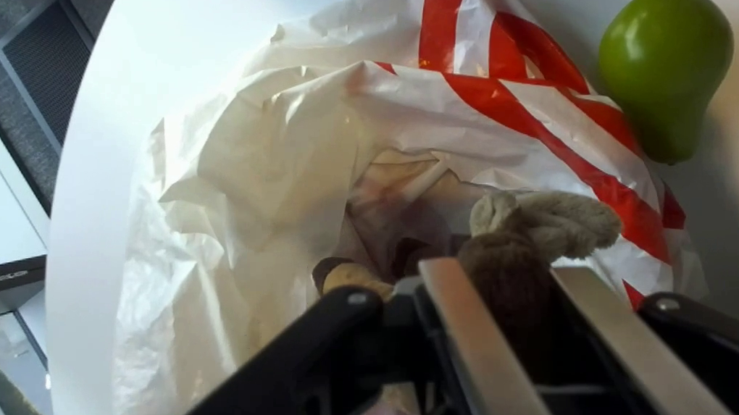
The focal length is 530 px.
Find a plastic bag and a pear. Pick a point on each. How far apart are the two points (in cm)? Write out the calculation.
Plastic bag: pixel (259, 150), depth ≈ 28.6 cm
Pear: pixel (668, 66), depth ≈ 27.7 cm
Gap in the image plane ≈ 22.0 cm
Depth gap = 28.6 - 27.7 = 0.9 cm
Straight-line distance = √(gap in the image plane² + depth gap²) = √(22.0² + 0.9²) = 22.0 cm
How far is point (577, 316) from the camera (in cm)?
11.6
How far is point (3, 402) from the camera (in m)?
1.36
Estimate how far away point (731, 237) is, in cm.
32.4
